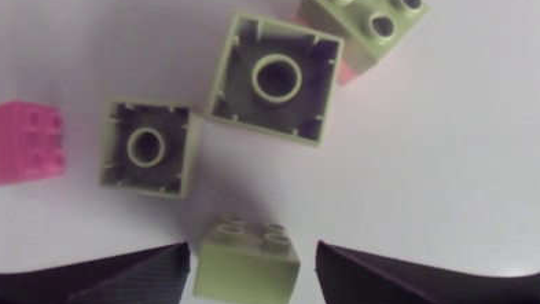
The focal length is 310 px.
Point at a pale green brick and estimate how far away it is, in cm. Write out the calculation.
Pixel: (246, 266)
Opposite edges: (198, 253), (297, 273)
Apparent size = √((297 − 198)² + (273 − 253)²) = 101 px
Real size ≈ 3.1 cm
Distance from the camera = focal length × real size ÷ apparent size = 310 × 3.1 ÷ 101 = 9.5 cm
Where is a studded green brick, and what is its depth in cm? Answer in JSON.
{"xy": [366, 6], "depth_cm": 8.2}
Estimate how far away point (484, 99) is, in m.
0.12
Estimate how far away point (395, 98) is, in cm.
12.2
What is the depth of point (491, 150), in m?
0.12
